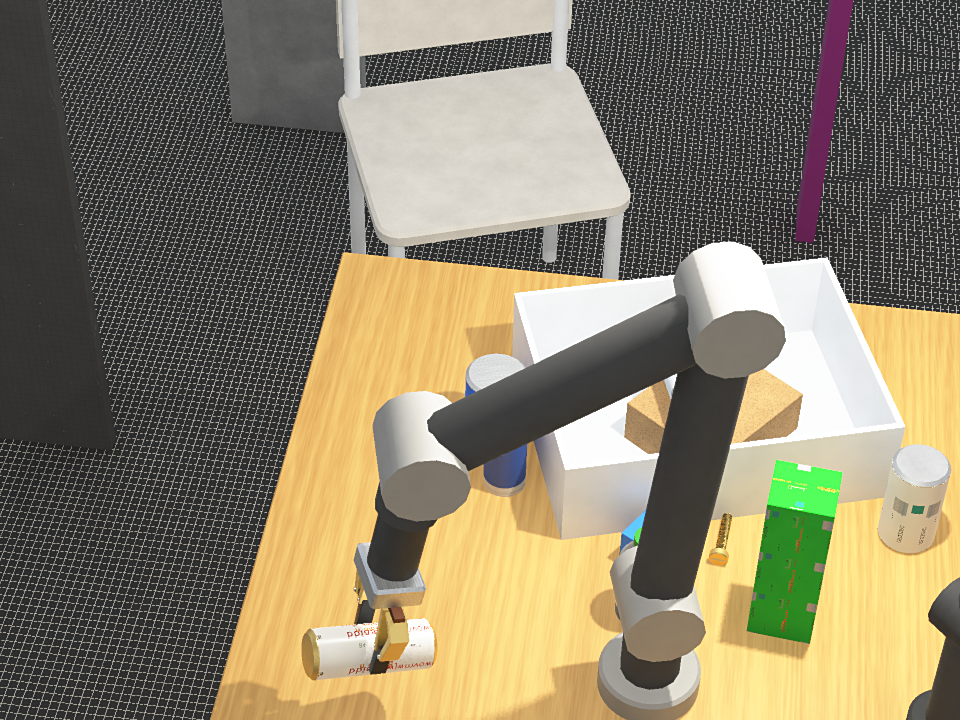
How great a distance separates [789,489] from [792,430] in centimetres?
35.7

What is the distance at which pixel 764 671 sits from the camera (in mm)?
2261

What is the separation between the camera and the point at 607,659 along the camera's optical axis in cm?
222.7

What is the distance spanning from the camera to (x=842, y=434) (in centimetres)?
235.7

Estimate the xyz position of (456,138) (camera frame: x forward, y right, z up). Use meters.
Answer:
(3.584, -0.041, 0.386)

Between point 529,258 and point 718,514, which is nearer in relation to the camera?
point 718,514

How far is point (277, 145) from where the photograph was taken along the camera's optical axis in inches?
169.51

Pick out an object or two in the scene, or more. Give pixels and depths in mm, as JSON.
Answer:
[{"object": "box", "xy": [793, 550], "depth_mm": 2192}]

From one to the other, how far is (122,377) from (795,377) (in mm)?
1608

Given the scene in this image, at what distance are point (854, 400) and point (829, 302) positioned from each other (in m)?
0.134

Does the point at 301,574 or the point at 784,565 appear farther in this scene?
the point at 301,574

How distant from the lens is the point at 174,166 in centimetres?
425.1

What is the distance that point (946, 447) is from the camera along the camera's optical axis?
2510 mm

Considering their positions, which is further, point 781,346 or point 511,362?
point 511,362

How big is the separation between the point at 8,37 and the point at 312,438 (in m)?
0.937

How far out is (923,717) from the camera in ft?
7.141

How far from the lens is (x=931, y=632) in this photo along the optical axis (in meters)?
2.303

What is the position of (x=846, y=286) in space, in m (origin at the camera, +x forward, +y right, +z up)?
(4.008, 0.714, 0.143)
